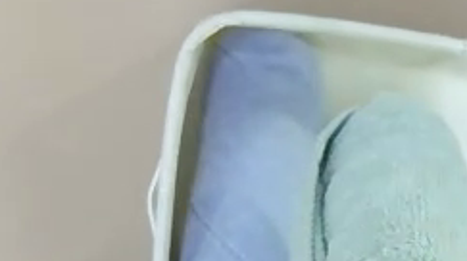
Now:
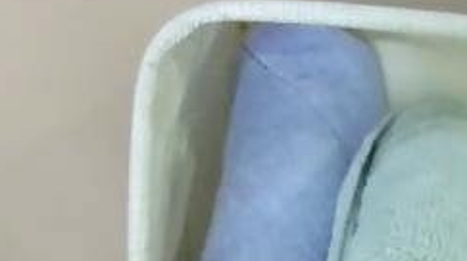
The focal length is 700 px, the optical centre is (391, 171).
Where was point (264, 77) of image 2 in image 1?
[239, 70]
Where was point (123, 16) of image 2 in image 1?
[116, 19]
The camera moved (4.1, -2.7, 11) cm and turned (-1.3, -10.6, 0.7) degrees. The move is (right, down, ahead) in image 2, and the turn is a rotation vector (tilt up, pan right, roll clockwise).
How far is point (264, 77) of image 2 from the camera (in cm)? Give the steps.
In image 1: (239, 70)
Lens distortion: small
With the camera's turn undone = (239, 70) rotated by (1.3, 10.6, -0.7) degrees = (369, 57)
Shift in x = 369 - 264 = 105 px
Pixels from centre = 369 - 391 = -22 px
Depth = (focal length · move right - pixels from centre · move ahead) / shift = (700 · 4.1 - (-22) · 11) / 105 = (2870 - (-242)) / 105 = 3112 / 105 = 29.6 cm
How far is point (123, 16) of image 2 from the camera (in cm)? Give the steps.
In image 1: (116, 19)
Lens distortion: too large to triangulate
Depth by eye ≈ 34.6 cm
